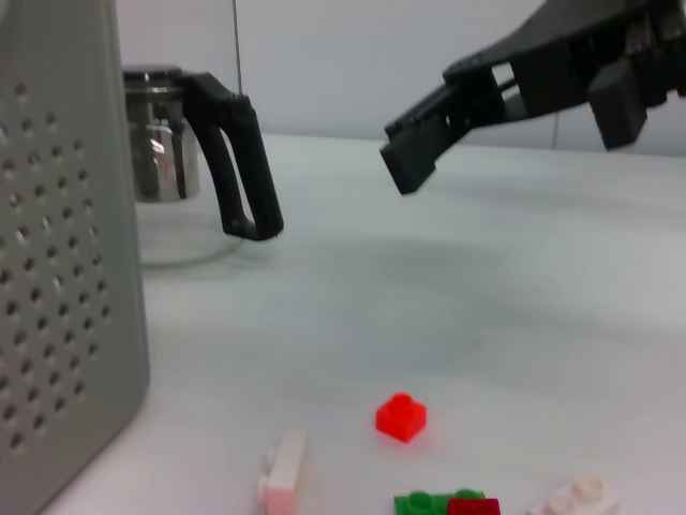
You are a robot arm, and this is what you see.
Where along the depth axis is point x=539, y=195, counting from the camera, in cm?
I'd estimate 57.8 cm.
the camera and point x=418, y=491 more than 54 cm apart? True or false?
False.
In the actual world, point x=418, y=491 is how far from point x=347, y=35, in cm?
approx 65.2 cm
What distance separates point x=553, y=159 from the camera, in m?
Point x=553, y=159 sits about 0.695 m away.
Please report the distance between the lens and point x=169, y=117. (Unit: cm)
The camera is 41.5 cm from point x=169, y=117.
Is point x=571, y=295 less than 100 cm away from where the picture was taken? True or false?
True.
